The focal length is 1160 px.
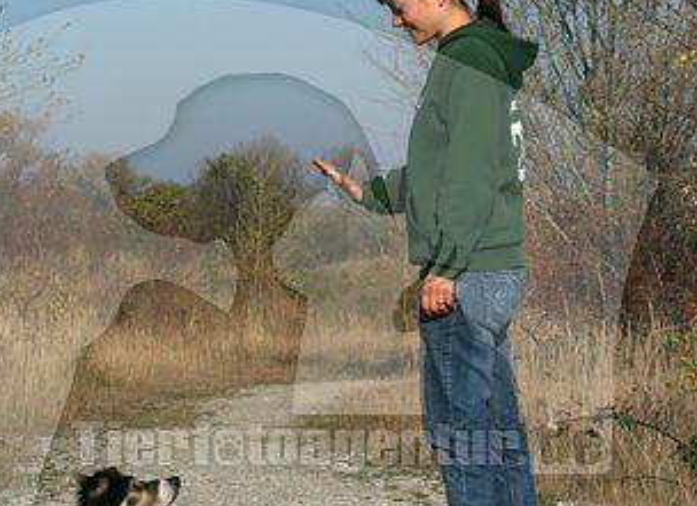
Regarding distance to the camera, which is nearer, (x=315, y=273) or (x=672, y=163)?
(x=315, y=273)

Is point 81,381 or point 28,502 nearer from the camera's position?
point 28,502

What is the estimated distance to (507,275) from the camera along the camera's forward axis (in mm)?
4335

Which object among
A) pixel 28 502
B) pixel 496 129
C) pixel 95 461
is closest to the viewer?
pixel 496 129

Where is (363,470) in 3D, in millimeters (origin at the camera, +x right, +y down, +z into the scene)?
(109, 1592, 8493)

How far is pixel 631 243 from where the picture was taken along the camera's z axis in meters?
12.8

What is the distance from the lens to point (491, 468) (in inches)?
179

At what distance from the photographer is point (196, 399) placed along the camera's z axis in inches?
448

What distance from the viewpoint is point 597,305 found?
1278 centimetres

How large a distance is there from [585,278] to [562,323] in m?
0.63

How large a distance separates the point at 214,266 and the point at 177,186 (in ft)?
1.44

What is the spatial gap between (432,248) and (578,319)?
8.75 meters

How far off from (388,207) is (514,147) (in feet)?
1.99

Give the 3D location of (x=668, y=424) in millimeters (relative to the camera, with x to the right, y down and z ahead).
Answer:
(2204, 1196, 8252)

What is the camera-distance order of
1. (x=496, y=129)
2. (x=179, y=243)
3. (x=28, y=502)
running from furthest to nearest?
(x=28, y=502) > (x=179, y=243) > (x=496, y=129)

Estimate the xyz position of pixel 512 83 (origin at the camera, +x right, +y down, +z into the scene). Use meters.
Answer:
(0.59, -0.61, 4.31)

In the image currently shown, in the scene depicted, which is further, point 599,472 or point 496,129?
point 599,472

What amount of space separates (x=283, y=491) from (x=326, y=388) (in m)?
4.44

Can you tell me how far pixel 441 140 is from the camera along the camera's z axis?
4.28m

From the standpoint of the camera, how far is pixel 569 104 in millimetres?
13303

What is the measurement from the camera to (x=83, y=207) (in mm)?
5900

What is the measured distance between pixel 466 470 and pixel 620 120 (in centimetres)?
903

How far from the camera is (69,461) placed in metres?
8.66
